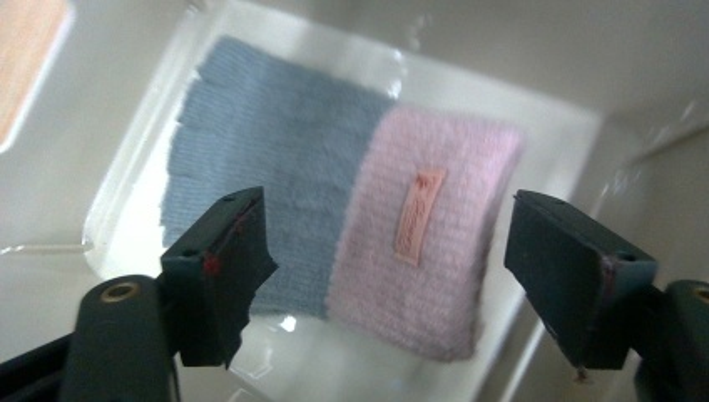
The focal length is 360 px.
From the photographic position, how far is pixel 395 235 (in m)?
0.122

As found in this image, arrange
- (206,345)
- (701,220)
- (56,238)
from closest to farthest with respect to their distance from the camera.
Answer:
(206,345), (701,220), (56,238)

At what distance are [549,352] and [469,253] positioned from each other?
2.37 inches

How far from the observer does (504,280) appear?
0.481 feet

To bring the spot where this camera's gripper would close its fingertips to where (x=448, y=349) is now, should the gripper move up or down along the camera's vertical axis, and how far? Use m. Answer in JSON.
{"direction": "down", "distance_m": 0.039}

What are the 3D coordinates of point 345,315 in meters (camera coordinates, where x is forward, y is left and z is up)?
(0.129, 0.003, -0.040)

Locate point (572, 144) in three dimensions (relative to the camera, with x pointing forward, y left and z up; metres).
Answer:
(0.147, -0.089, 0.023)

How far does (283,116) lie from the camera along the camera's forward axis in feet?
0.512

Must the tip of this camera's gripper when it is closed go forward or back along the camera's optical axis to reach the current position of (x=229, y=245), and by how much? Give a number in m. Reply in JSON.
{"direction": "back", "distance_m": 0.037}

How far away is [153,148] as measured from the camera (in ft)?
0.667

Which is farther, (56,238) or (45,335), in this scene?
(56,238)

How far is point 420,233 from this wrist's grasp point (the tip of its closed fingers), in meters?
0.013

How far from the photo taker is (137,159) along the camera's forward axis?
0.671 ft

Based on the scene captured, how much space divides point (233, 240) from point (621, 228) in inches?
5.59

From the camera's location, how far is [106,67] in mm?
185

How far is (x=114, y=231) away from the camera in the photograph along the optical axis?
7.97 inches

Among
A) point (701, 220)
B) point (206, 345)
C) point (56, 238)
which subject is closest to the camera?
point (206, 345)

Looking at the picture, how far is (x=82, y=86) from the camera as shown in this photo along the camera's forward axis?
7.05 inches

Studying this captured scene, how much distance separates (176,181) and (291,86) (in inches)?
2.82

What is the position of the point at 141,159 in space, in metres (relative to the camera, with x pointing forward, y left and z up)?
(0.204, 0.121, 0.023)

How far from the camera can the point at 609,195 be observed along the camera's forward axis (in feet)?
0.465

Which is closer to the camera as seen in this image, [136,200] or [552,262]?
[552,262]

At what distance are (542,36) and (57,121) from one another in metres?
0.231

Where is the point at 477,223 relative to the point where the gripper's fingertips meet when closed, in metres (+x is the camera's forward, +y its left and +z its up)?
(-0.001, -0.029, 0.001)

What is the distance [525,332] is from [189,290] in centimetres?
12.8

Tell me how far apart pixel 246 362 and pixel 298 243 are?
73 mm

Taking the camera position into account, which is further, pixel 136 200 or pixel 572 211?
pixel 136 200
